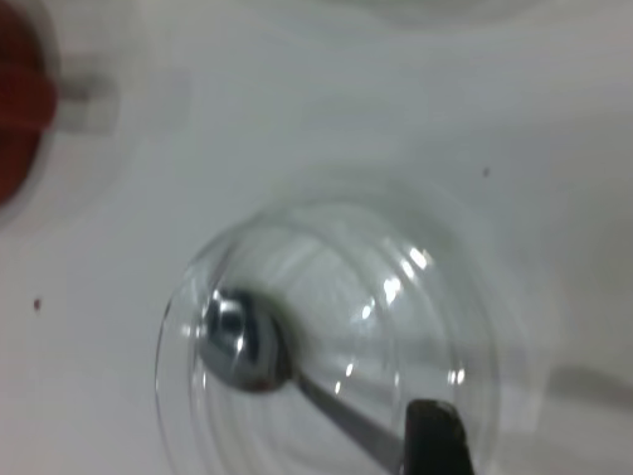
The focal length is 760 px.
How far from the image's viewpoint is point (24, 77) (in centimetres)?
23.1

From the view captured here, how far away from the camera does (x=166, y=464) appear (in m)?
0.229

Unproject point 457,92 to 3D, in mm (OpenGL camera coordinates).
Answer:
(32, 33, -175)

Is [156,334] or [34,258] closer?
[156,334]

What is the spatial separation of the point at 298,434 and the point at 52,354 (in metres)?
0.114

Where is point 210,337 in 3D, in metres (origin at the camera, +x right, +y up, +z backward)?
(-0.030, -0.028, -0.217)

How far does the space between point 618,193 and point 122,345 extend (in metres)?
0.159

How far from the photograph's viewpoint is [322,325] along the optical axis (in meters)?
0.195

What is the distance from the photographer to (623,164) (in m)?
0.151

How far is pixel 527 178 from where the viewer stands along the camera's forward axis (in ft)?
0.535

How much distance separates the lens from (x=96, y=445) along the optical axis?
0.251 m

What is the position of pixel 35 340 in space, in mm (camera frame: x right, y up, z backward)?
(-101, -37, -276)

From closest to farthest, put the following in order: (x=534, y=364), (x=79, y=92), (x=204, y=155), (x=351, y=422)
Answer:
(x=534, y=364), (x=351, y=422), (x=204, y=155), (x=79, y=92)

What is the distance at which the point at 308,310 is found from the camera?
0.649 ft

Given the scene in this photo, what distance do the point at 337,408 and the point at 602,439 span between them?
0.210 feet

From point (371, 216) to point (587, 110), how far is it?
0.055 metres

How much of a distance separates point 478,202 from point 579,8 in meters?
0.044

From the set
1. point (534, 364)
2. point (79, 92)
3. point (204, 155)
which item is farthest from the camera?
point (79, 92)

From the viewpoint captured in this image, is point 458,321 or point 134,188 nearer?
point 458,321

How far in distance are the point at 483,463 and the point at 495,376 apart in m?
0.019

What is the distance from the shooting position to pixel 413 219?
18.0 centimetres

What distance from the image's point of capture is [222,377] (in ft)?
0.692
